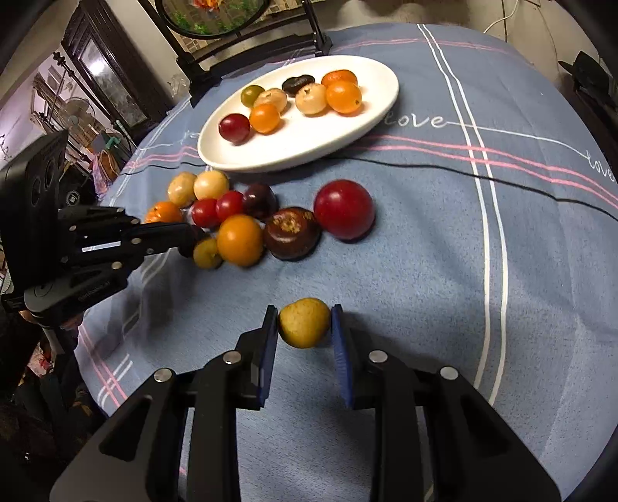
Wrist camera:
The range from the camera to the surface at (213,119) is 28.7 centimeters.
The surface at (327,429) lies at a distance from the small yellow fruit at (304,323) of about 7.5 centimeters.
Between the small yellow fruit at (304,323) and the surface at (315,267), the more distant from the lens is the surface at (315,267).
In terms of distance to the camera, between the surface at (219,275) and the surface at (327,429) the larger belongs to the surface at (219,275).
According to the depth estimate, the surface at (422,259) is 13.9 centimeters from the camera.
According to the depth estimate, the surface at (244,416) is 13.0 centimeters from the camera.
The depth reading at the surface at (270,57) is 40.4 centimeters.
